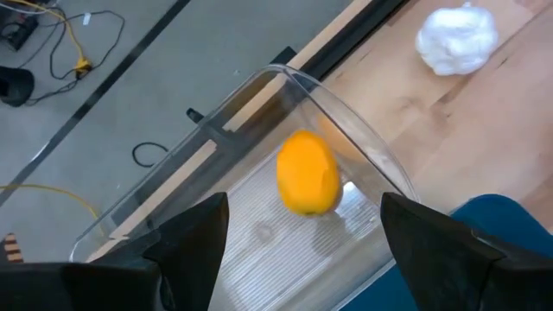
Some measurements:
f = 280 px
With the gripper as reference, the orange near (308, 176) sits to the right.
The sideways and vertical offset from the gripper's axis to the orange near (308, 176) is 0.01 m to the right and 0.04 m down.
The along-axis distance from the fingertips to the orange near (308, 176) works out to 0.11 m.
